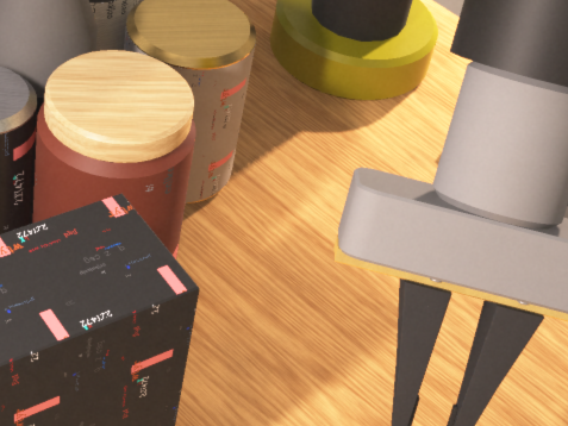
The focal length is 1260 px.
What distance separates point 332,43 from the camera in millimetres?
846

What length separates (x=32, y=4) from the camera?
60.2 centimetres

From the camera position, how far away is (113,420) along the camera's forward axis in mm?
525

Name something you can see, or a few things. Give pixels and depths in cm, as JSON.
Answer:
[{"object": "box", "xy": [55, 362], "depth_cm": 47.2}]

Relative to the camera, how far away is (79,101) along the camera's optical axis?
0.579m

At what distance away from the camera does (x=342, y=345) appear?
698 mm

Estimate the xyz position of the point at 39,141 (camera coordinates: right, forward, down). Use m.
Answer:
(-0.115, 0.589, -0.034)

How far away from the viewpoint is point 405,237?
1.562 ft

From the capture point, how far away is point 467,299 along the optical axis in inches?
29.17

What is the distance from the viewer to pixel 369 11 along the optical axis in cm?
83.7
